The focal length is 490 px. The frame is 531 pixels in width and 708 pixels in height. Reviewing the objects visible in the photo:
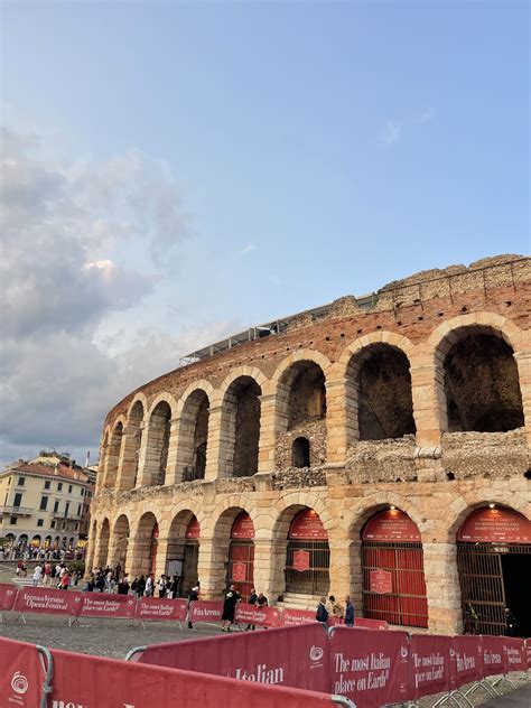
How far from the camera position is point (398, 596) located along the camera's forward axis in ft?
46.2

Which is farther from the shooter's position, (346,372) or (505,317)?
(346,372)

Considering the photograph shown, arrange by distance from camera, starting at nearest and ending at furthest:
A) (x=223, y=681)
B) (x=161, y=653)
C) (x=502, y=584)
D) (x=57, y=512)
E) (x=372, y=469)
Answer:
(x=223, y=681), (x=161, y=653), (x=502, y=584), (x=372, y=469), (x=57, y=512)

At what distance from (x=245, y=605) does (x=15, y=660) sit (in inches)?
447

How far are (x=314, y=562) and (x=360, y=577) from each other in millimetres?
1935

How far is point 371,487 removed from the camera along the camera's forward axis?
1484cm

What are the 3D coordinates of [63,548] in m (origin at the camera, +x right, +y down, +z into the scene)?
(-23.54, 22.63, 56.94)

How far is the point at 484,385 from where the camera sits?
61.2 ft

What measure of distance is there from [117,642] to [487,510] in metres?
9.91

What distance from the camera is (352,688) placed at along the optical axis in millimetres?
5691

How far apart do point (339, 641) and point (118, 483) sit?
22864mm

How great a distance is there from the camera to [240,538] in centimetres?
1881

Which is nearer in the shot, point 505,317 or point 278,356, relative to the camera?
point 505,317

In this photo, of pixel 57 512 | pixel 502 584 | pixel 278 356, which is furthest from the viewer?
pixel 57 512

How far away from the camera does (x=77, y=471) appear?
229 feet

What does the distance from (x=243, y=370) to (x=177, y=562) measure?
874 cm

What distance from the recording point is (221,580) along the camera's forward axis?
18578mm

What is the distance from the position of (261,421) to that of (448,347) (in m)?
7.35

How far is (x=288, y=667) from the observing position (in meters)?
5.36

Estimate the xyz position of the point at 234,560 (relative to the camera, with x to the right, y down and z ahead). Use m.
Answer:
(-1.19, 7.97, 18.86)

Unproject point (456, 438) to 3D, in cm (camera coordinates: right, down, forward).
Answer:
(542, 240, 1388)

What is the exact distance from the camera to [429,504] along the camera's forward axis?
13.6 m

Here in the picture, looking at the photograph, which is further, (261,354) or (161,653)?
(261,354)
